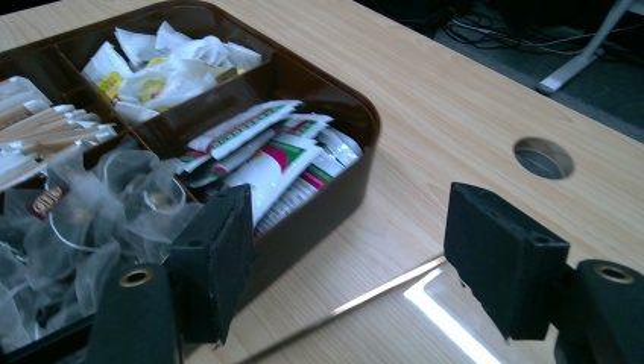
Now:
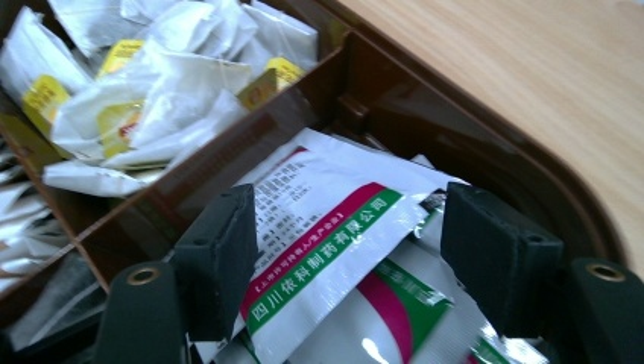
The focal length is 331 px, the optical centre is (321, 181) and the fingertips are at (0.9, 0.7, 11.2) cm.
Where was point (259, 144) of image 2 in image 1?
[227, 110]
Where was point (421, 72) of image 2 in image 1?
[310, 68]
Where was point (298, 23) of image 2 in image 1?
[251, 51]
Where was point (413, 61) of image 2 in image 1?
[305, 63]
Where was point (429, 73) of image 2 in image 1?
[313, 68]
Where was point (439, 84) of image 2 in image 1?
[317, 71]
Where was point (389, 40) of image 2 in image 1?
[294, 54]
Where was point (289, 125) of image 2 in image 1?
[244, 102]
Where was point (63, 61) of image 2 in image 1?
[122, 66]
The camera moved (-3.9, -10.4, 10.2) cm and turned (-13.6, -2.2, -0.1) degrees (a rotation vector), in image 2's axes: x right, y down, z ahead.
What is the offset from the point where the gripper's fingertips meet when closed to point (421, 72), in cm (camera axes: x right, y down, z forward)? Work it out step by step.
Same point in image 1: (310, 68)
Lens distortion: small
Without the rotation = (310, 68) rotated by (13.6, 2.2, 0.1) degrees = (323, -29)
Shift in y = -29 - 72 = -101 px
Pixels from centre = -29 - 181 = -210 px
Depth = (focal length × move down - pixels from centre × move ahead) / shift = (331 × (-10.4) - (-210) × 10.2) / (-101) = (-3442.4 - (-2142)) / (-101) = -1300.4 / (-101) = 12.9 cm
Right of the camera = (x - centre x) × depth / focal length = (421 - 321) × 12.9 / 331 = 3.9 cm
Down from the camera = (y - centre y) × depth / focal length = (72 - 181) × 12.9 / 331 = -4.2 cm
From the fingertips = (right, down, depth) - fingertips = (3.9, -4.2, 12.9) - (0.9, 0.7, 11.2) = (3.0, -4.9, 1.7) cm
Would the fingertips close on that exact spot? no
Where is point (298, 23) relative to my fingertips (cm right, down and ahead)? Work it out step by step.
Same point in image 1: (251, 51)
Lens distortion: small
Without the rotation = (251, 51) rotated by (13.6, 2.2, 0.1) degrees = (256, -50)
Shift in y = -50 - 23 = -73 px
Pixels from centre = -50 - 181 = -231 px
Depth = (focal length × move down - pixels from centre × move ahead) / shift = (331 × (-10.4) - (-231) × 10.2) / (-73) = (-3442.4 - (-2356.2)) / (-73) = -1086.2 / (-73) = 14.9 cm
Right of the camera = (x - centre x) × depth / focal length = (298 - 321) × 14.9 / 331 = -1.0 cm
Down from the camera = (y - centre y) × depth / focal length = (23 - 181) × 14.9 / 331 = -7.1 cm
From the fingertips = (right, down, depth) - fingertips = (-1.0, -7.1, 14.9) - (0.9, 0.7, 11.2) = (-1.9, -7.8, 3.7) cm
Would the fingertips close on that exact spot? no
